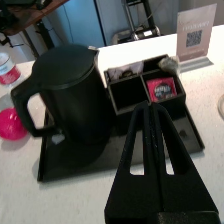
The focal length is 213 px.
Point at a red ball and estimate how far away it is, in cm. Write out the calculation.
Location: (8, 125)
Opposite edges: (0, 111), (17, 140)
Size in the image = √((17 - 0)² + (140 - 111)²) = 34 px
True size ≈ 7.9 cm
Distance from the camera = focal length · true size / size in the image = 213 · 7.9 / 34 = 49.5 cm
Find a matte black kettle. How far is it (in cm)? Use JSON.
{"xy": [69, 95], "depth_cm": 37.4}
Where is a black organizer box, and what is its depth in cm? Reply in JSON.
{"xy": [144, 88], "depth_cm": 50.5}
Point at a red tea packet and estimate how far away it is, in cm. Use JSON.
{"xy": [161, 89], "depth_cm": 51.5}
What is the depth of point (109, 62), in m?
0.65
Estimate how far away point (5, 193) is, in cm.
45.0
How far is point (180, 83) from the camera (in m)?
0.49
